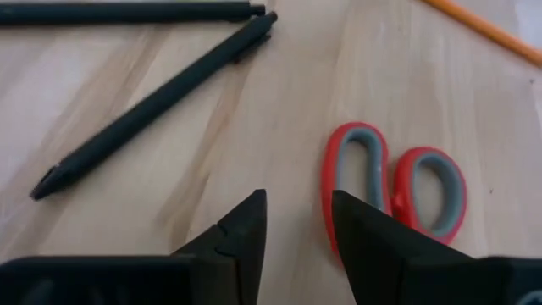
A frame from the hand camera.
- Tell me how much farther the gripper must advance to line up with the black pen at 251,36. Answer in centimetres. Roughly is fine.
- Roughly 6 centimetres ahead of the tips.
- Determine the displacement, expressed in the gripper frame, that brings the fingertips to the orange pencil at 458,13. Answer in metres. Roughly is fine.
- Go 0.13 metres right, 0.08 metres up and 0.13 metres forward.
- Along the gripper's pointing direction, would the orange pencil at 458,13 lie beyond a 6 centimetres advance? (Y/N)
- Y.
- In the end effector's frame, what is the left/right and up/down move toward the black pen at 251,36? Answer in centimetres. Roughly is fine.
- Aligning the claw with the black pen at 251,36 in the gripper frame takes 2 centimetres left and 6 centimetres up.
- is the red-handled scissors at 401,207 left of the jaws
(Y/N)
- N.
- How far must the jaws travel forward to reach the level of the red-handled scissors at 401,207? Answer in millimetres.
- Still 14 millimetres.
